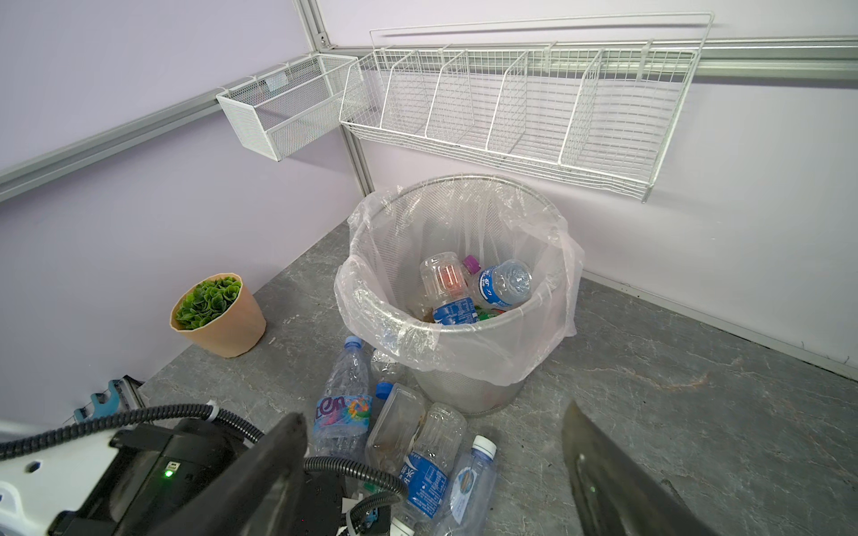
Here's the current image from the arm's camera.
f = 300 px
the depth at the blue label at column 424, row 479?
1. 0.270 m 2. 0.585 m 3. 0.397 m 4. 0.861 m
3.
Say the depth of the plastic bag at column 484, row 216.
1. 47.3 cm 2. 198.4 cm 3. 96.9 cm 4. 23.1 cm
1.
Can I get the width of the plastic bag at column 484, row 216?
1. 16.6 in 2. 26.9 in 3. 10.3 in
3.
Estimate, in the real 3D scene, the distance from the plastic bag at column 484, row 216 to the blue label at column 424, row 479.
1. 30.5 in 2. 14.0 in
2.
